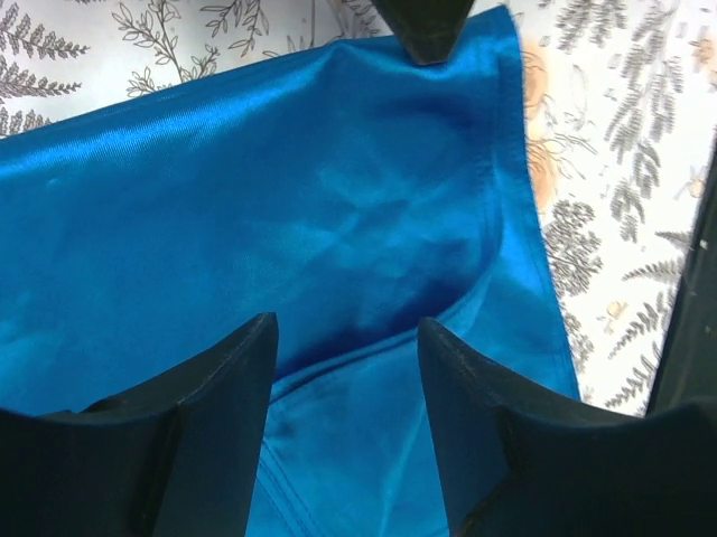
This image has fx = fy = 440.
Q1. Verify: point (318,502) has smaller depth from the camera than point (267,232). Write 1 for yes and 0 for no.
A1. 0

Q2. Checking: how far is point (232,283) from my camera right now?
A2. Roughly 17.8 cm

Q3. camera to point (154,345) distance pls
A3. Roughly 17.6 cm

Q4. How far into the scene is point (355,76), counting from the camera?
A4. Roughly 16.3 cm

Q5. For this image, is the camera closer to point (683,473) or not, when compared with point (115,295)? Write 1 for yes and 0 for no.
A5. 1

